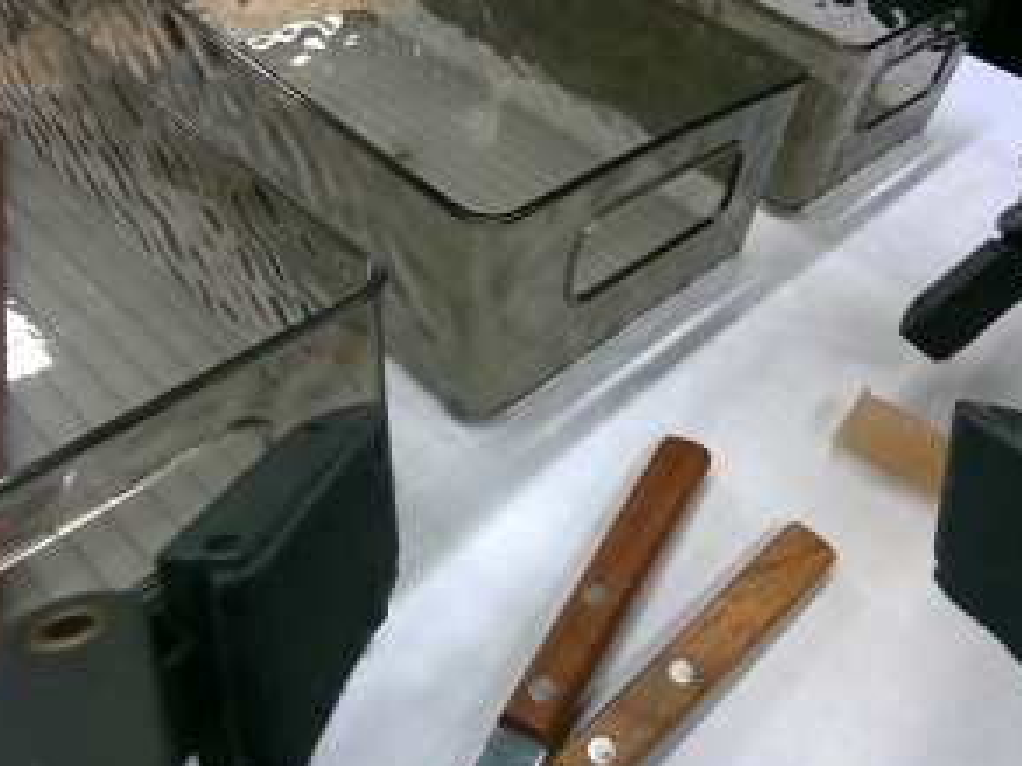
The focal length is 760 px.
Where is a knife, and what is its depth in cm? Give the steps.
Location: (537, 718)
Edges: (556, 617), (608, 647)
Span in pixels = √((608 - 556)² + (647 - 617)²) = 60 px
True span ≈ 1.4 cm
Distance = focal length · true span / span in pixels = 760 · 1.4 / 60 = 17.7 cm
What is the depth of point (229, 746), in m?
0.07
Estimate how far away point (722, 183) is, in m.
0.29
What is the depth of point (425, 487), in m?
0.21
